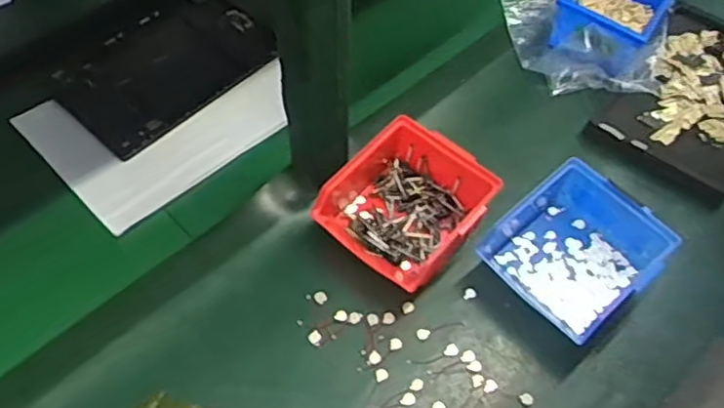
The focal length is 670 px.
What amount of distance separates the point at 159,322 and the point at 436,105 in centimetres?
36.9

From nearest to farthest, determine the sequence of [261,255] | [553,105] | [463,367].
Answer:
1. [463,367]
2. [261,255]
3. [553,105]

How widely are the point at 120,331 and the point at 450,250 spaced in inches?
11.65

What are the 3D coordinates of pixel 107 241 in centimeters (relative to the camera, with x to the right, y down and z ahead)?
(-24.1, 3.6, 63.8)

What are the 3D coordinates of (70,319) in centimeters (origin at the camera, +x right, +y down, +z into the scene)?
(-27.0, 10.7, 62.3)

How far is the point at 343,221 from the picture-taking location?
0.642m

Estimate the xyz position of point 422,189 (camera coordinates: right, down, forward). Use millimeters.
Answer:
(59, -14, 648)

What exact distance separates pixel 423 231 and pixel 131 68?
389mm

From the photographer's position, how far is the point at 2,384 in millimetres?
559

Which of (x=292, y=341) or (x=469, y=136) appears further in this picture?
(x=469, y=136)

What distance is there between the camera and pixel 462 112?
0.734 meters

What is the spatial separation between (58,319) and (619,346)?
0.506 metres

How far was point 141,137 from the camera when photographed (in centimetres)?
70.7

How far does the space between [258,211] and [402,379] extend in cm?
21.4

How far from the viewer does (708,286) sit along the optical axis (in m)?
0.623

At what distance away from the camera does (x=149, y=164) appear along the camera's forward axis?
2.226ft

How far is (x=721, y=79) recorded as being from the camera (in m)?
0.699

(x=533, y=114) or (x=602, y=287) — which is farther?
(x=533, y=114)

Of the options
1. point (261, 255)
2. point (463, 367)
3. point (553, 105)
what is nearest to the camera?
point (463, 367)

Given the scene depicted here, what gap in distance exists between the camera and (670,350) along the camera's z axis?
57.5 centimetres

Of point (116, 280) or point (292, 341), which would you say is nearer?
point (292, 341)

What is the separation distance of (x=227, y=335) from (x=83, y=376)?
0.124 m

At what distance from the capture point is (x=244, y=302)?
1.959 feet
